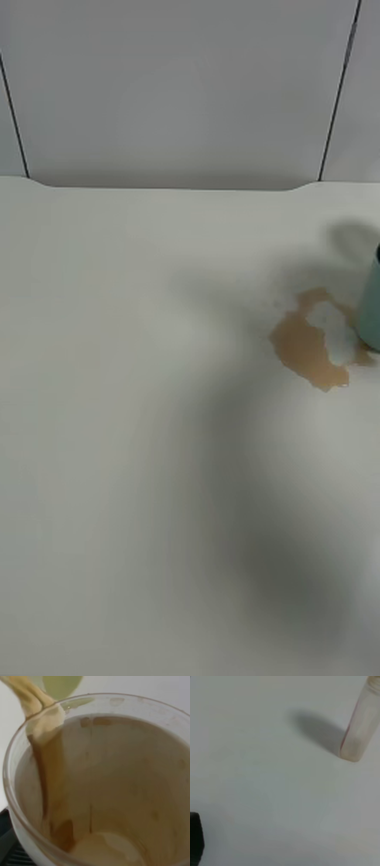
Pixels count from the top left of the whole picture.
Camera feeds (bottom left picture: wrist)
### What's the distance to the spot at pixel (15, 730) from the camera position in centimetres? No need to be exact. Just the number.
32

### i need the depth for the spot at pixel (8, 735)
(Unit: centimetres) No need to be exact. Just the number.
31

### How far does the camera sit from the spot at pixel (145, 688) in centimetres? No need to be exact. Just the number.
35

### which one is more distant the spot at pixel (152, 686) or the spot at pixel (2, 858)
spot at pixel (152, 686)

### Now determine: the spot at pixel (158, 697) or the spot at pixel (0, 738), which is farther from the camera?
spot at pixel (158, 697)

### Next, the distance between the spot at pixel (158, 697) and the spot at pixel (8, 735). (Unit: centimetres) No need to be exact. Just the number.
22

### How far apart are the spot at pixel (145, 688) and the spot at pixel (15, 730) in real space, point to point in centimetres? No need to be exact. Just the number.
19

